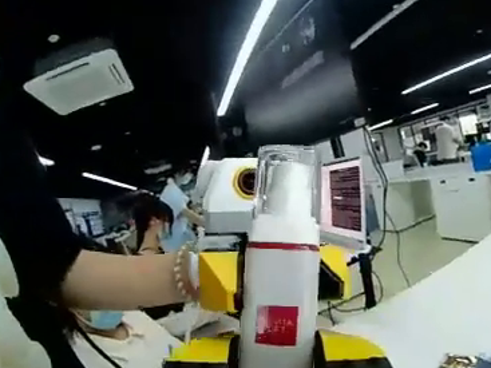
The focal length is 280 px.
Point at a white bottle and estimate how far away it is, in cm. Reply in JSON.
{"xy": [284, 256], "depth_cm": 10.2}
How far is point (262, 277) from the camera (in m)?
0.10
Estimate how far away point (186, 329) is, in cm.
139.2
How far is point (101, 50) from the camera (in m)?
1.80
